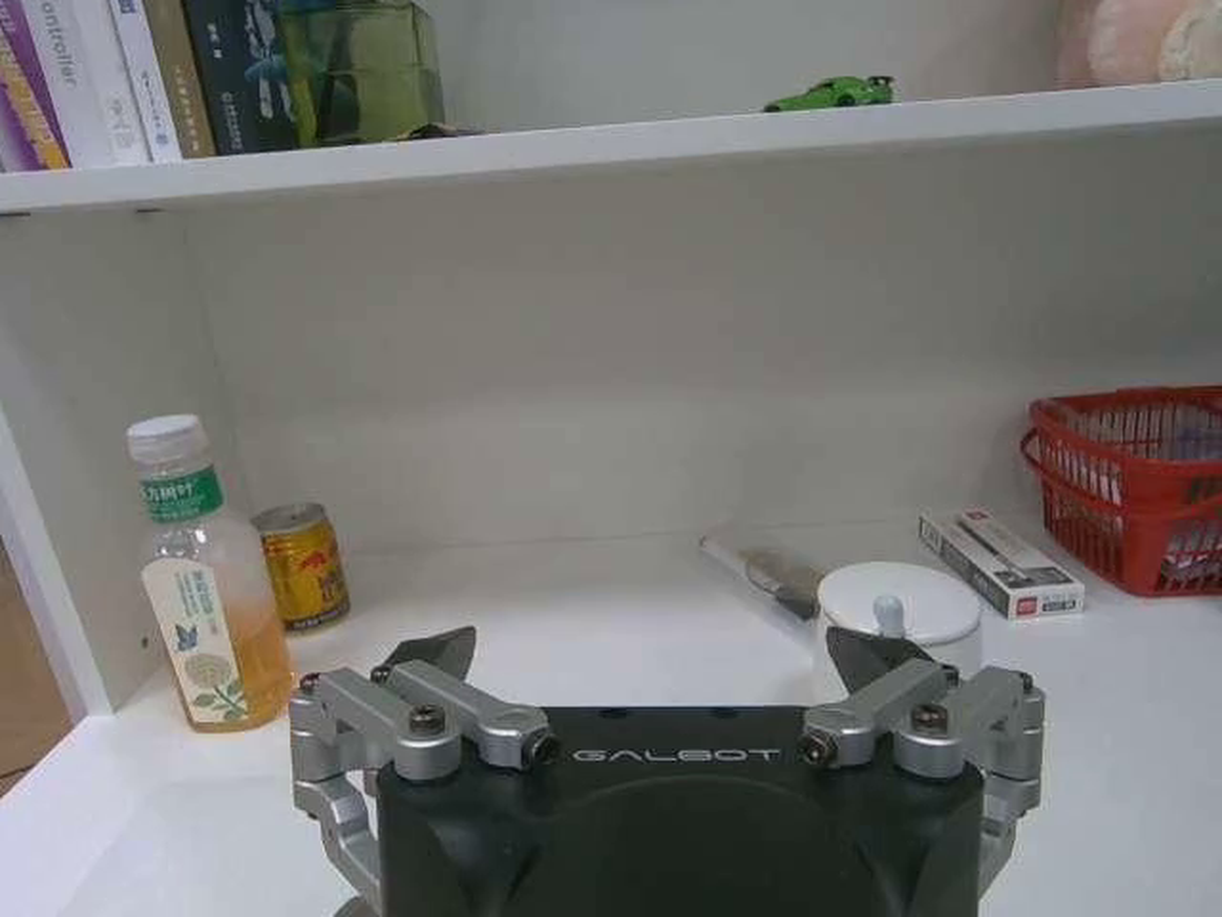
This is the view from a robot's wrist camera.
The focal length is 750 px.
1. how long the drink bottle is?
around 8.1 in
2. distance camera the small can
around 22.8 in
3. Tell me: the white cup or the drink bottle, which is nearer the camera?
the white cup
